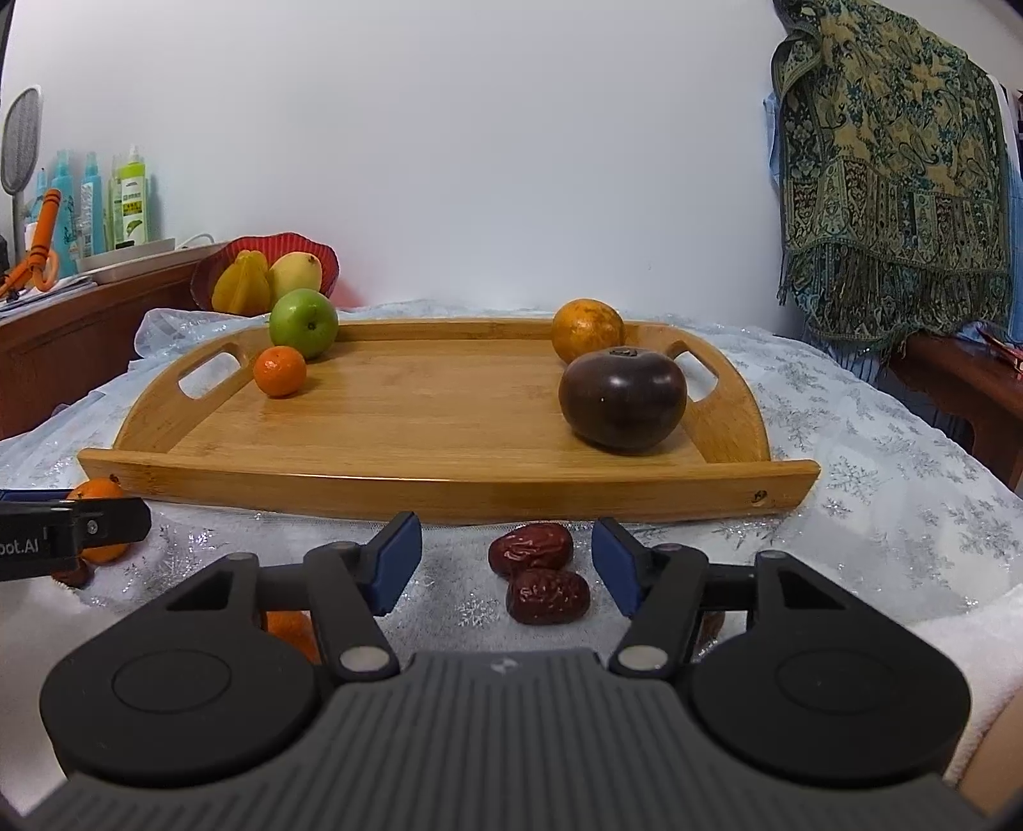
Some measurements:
<question>Quick check: is the dark purple fruit at pixel (619,396) less than 20 cm wide?</question>
<answer>yes</answer>
<question>Where is the wooden tray at pixel (438,419) relative to the dark purple fruit at pixel (619,396) in the image, left or right?</question>
<answer>left</answer>
<question>To get to the wooden tray at pixel (438,419), does the red bowl at pixel (204,281) need to travel up or down in the frame?</question>
<answer>down</answer>
<question>i need to know: does the green apple go farther from the camera or closer to the camera when it's moved to the red bowl at pixel (204,281)?</question>
<answer>farther</answer>
<question>Which way, left or right, should the wooden tray at pixel (438,419) be dragged across the image to reach the red bowl at pixel (204,281)?</question>
<answer>left</answer>
<question>With the green apple as reference, answer right or left: where is the dark purple fruit at pixel (619,396) in the image?</question>
<answer>right</answer>
<question>quick depth q: does the dark purple fruit at pixel (619,396) need to go farther from the cam or closer to the cam to get to the red bowl at pixel (204,281)?</question>
<answer>farther</answer>
